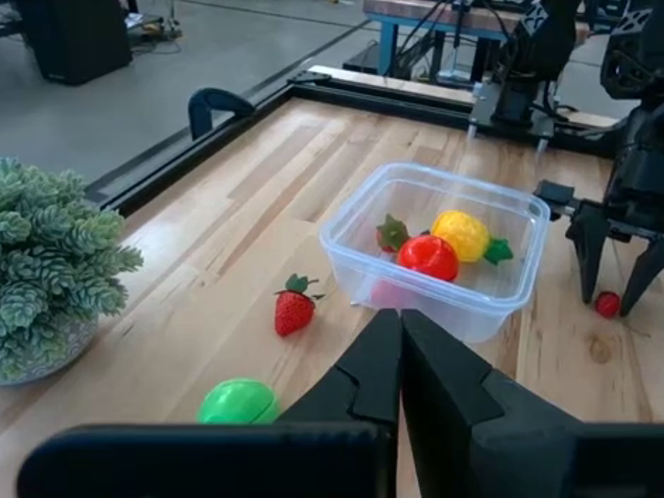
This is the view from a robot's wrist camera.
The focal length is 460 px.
[request] Which edge of the image, right or left, is the strawberry @ <294, 311> closer to than the gripper is?
[reply] left
[request] Of the strawberry @ <294, 311> or the red tomato @ <425, 256>, which would a right-moving sweep hit last?
[reply] the red tomato
